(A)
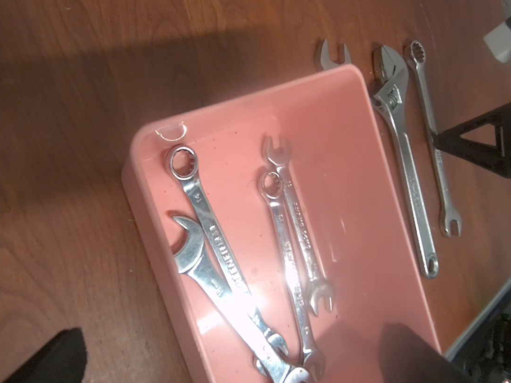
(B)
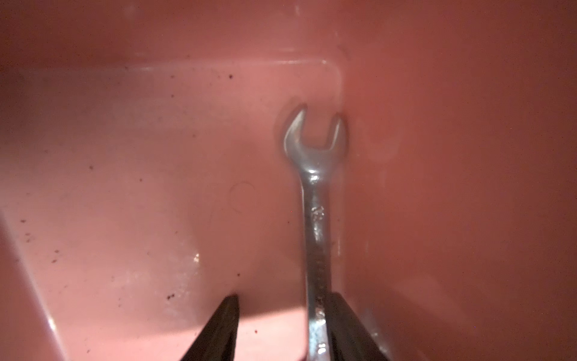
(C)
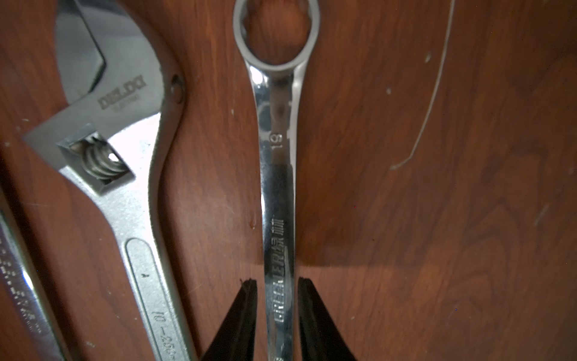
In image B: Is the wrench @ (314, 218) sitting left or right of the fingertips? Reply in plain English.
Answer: Right, I think.
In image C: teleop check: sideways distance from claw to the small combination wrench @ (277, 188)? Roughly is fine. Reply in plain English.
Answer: Probably 2 millimeters left.
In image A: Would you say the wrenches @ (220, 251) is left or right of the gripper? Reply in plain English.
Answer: Should be left.
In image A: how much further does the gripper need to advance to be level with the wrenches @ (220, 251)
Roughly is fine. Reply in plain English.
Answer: Around 113 millimeters to go.
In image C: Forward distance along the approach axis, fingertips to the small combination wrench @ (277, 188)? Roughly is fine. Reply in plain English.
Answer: 8 millimeters along the approach axis.
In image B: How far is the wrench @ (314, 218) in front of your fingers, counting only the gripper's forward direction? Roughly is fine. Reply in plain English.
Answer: About 14 millimeters along the axis.
